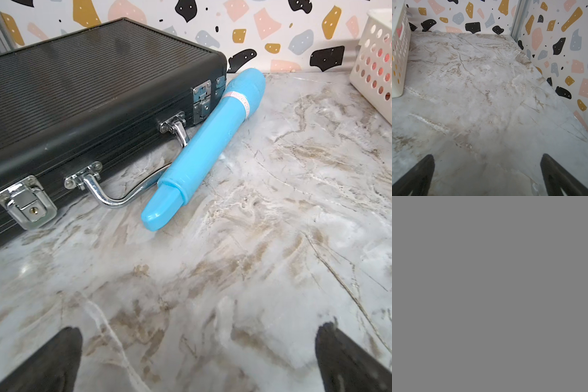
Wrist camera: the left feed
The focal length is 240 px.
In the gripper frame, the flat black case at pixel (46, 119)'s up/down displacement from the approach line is 0.055 m up.
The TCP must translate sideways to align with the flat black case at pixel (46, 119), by 0.124 m to the left.
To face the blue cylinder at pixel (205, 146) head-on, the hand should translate 0.006 m to the right and 0.029 m up.
